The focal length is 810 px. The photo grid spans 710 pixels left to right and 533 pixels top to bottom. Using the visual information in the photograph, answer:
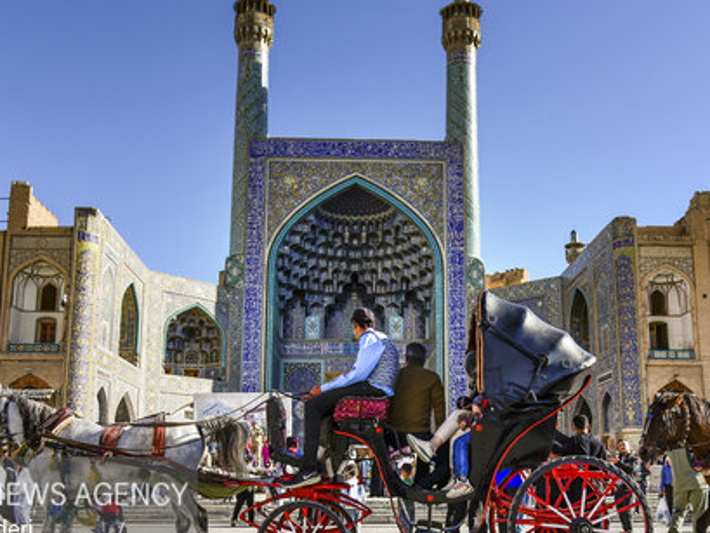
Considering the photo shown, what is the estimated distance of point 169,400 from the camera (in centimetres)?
2413

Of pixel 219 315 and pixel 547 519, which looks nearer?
pixel 547 519

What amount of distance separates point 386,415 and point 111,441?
6.00 ft

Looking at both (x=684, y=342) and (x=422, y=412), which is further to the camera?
(x=684, y=342)

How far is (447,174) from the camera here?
2442 centimetres

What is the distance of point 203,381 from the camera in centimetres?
2487

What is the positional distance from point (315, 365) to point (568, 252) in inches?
545

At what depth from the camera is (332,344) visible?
2551 centimetres

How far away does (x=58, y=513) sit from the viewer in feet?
15.8

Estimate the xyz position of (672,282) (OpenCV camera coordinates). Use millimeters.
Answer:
(8702, 433, 22202)

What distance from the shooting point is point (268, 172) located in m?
24.2

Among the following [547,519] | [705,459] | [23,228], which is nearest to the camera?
[547,519]

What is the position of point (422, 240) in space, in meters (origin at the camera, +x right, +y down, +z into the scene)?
(2.07, -0.79, 24.74)

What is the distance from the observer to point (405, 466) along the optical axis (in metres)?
4.39

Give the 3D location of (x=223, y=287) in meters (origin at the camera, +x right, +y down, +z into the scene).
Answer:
(-4.11, 0.65, 25.17)

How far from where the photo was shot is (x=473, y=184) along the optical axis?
24428mm

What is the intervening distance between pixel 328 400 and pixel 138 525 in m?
8.81

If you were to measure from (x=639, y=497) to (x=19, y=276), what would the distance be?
64.1ft

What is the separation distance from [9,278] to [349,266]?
1065cm

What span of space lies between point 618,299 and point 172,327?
14.7 m

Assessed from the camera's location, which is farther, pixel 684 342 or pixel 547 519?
pixel 684 342

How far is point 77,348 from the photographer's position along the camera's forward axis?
18.9 meters

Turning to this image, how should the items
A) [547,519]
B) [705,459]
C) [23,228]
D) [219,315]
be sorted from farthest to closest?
[219,315], [23,228], [705,459], [547,519]
